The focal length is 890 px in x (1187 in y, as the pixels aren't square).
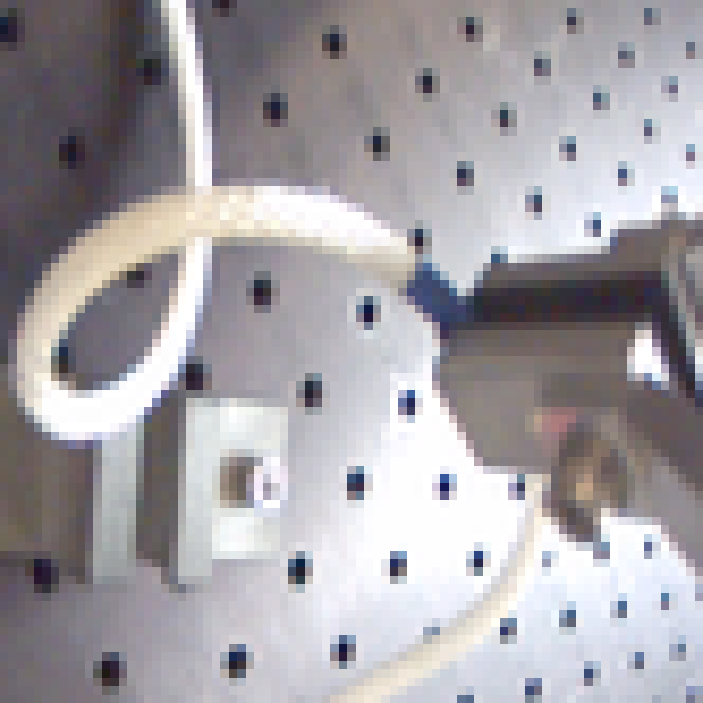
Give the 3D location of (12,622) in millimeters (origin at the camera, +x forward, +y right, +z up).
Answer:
(177, -72, -44)

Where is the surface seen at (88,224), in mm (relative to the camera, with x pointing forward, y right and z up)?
(187, -57, 21)

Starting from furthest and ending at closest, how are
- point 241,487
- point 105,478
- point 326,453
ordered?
point 326,453, point 241,487, point 105,478

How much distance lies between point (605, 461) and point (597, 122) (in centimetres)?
22.2

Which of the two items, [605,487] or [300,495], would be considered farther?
[300,495]

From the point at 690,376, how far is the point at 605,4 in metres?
0.22

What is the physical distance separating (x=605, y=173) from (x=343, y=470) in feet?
0.46

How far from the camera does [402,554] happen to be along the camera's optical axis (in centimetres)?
25.2

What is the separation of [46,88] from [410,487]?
0.426ft

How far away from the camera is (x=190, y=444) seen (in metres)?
0.17

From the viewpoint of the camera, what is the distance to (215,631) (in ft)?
0.69

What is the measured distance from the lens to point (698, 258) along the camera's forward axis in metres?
0.11

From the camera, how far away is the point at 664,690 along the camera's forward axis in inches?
13.92

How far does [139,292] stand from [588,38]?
18.6 cm

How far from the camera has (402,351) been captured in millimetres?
248

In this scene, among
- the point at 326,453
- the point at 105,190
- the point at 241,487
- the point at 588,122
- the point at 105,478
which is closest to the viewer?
the point at 105,478

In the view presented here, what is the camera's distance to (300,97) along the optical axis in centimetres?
22.3

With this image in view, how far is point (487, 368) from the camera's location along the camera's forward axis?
126 mm

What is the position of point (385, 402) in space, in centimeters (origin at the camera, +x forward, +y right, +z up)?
(24.4, 0.9, -1.0)

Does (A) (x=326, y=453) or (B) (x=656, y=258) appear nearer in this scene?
(B) (x=656, y=258)

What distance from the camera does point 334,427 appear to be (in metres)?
0.23

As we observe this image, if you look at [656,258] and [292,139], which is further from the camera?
[292,139]
